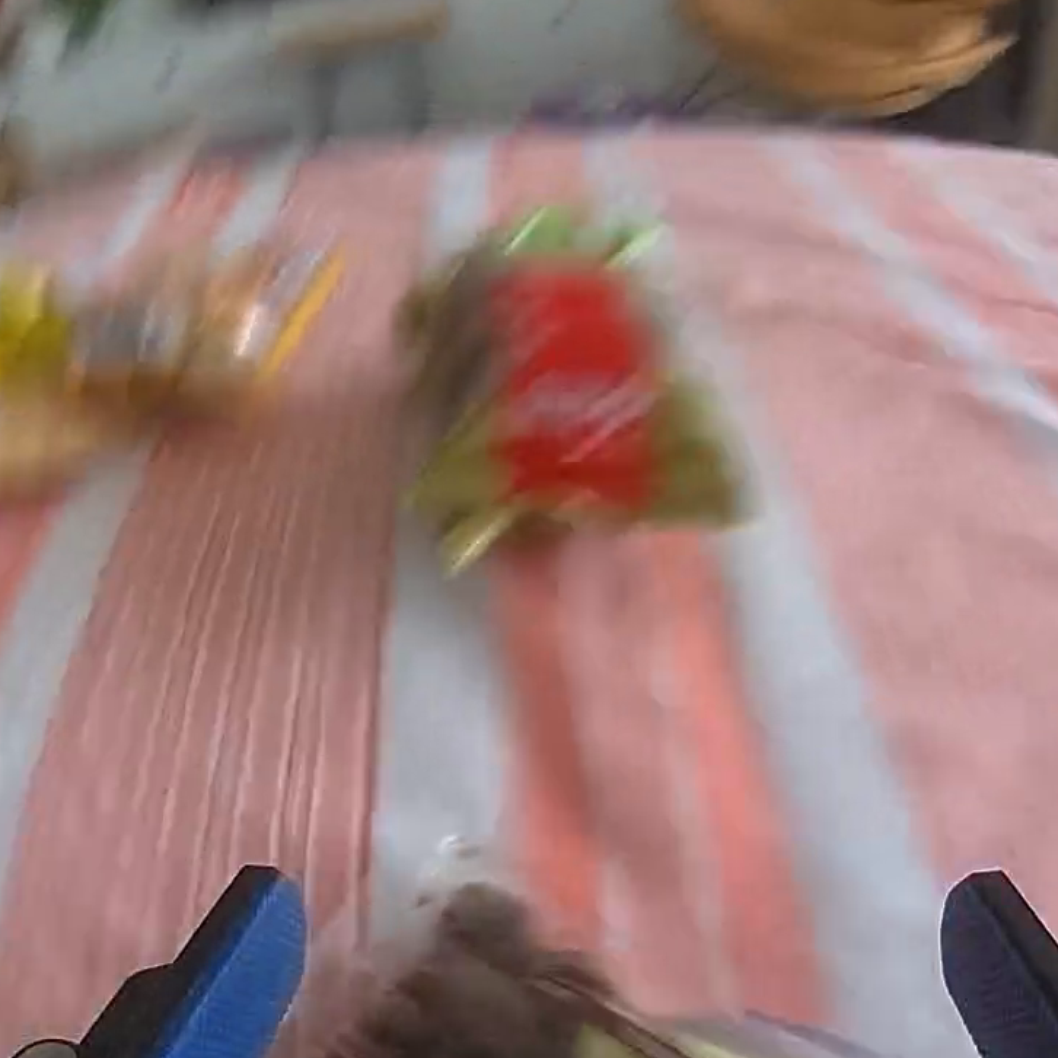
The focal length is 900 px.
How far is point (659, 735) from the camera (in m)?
0.183
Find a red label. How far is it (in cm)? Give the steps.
Pixel: (574, 350)
Endpoints: (498, 389), (654, 384)
Apparent size = sqrt((654 - 498)^2 + (389 - 384)^2) = 156 px
Real size ≈ 3.4 cm
Depth = focal length * real size / apparent size = 900 * 3.4 / 156 = 19.6 cm
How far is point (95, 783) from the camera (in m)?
0.172
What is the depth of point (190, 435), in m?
0.262
